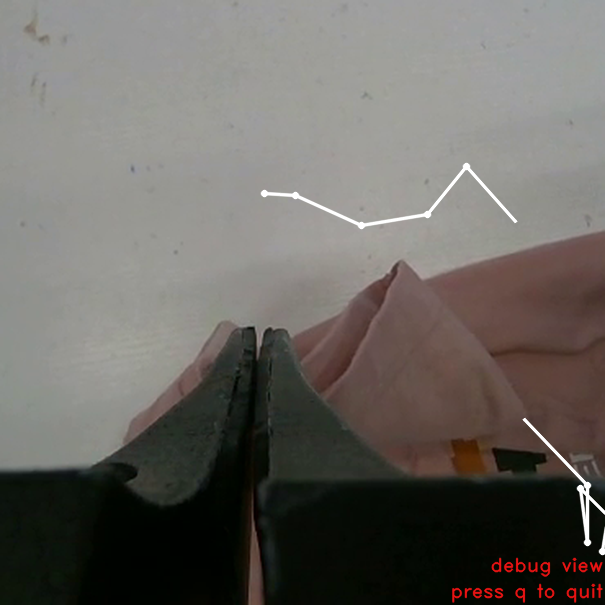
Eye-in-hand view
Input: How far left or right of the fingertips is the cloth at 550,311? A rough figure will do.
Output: 16 cm to the right.
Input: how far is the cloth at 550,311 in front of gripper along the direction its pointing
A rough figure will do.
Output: Approx. 13 cm.
